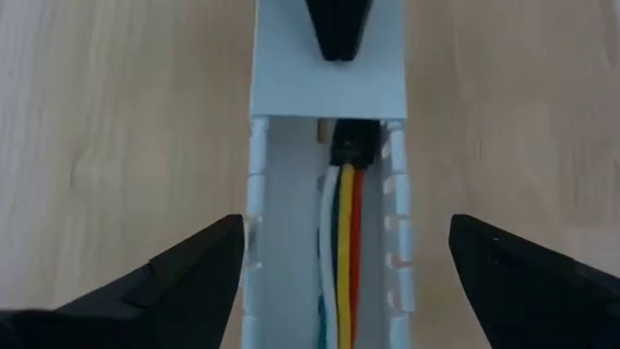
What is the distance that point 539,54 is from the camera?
17.4 centimetres

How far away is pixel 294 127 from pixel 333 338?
8.4cm

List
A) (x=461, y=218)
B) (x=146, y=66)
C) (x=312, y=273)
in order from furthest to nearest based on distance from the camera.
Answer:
1. (x=146, y=66)
2. (x=312, y=273)
3. (x=461, y=218)

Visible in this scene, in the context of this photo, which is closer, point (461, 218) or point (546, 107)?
point (461, 218)

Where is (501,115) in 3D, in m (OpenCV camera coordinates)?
(0.088, -0.027, 0.167)

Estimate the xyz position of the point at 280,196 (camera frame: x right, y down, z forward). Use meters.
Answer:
(-0.012, 0.009, 0.151)

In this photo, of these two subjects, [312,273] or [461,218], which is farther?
[312,273]

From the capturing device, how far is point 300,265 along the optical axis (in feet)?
0.48

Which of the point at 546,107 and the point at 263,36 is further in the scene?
the point at 546,107

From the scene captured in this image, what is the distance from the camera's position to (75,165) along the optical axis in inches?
6.25

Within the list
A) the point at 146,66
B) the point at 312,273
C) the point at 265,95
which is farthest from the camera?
the point at 146,66

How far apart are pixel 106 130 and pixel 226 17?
0.243ft

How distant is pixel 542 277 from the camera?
70 millimetres

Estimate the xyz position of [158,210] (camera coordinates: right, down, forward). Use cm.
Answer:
(-6.3, 1.5, 15.6)

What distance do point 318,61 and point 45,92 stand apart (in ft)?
0.41

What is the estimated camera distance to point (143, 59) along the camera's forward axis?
0.17 m

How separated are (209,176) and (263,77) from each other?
56 mm

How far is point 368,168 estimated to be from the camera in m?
0.15

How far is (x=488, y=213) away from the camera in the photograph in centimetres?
15.9

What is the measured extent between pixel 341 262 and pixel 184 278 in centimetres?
8.4

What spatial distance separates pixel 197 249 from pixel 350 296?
80 millimetres

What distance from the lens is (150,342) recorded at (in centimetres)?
5.9

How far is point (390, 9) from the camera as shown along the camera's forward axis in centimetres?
13.0
